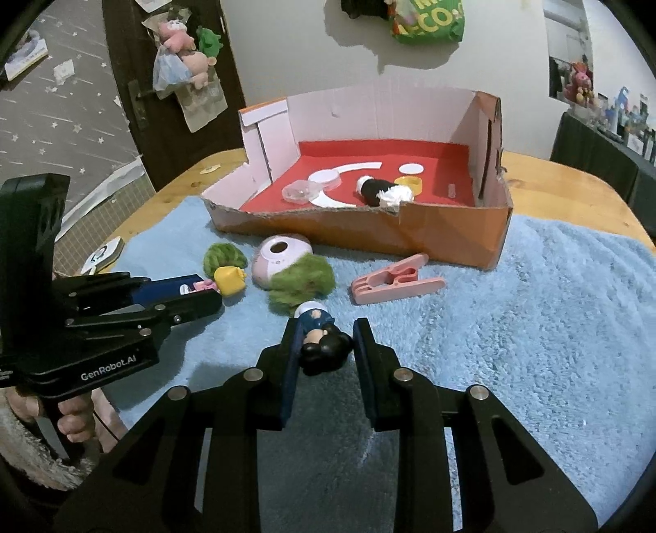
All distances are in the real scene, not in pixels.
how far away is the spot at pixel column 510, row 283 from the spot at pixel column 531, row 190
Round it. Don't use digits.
Twenty centimetres.
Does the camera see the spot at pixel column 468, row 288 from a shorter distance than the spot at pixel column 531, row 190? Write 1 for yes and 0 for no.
1
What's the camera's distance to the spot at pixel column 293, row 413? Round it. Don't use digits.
Twelve centimetres.
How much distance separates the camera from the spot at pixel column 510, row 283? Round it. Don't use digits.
Fifteen centimetres.
